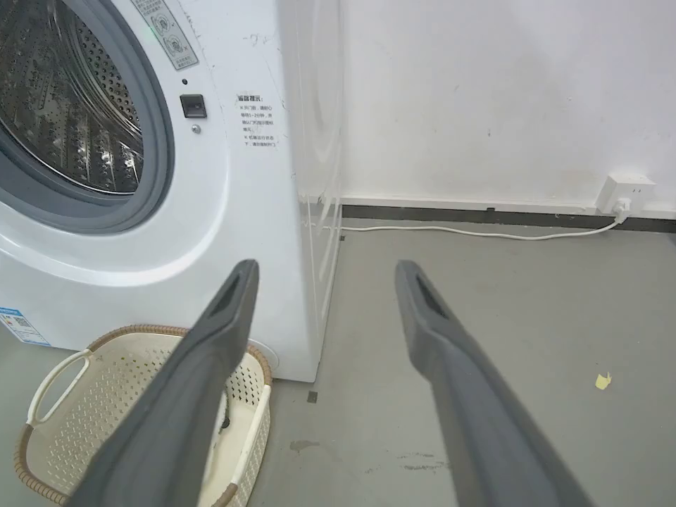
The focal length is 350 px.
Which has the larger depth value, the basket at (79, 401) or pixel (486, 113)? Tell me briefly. Pixel (486, 113) is further away.
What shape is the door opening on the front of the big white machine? Round
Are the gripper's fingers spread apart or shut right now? The gripper is open, with a wide gap between its two fingers.
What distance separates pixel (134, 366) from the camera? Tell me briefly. Approximately 55.4 centimetres.
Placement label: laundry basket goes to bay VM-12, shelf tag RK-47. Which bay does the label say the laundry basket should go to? The label says it should go to bay VM-12.
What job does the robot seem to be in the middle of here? Probably doing laundry
